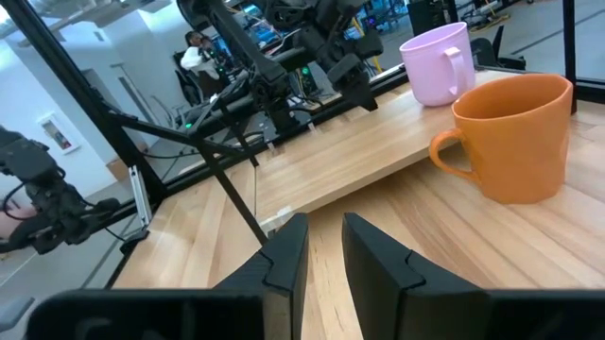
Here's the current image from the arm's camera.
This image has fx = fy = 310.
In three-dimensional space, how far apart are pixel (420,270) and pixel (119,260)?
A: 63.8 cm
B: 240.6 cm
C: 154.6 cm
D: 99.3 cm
A: 63.8 cm
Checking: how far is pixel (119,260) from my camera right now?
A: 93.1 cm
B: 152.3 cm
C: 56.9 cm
C: 56.9 cm
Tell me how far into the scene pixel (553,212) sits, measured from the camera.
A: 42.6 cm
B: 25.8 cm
B: 25.8 cm
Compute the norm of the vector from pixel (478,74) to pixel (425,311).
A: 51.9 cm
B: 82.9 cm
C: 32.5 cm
A: 51.9 cm
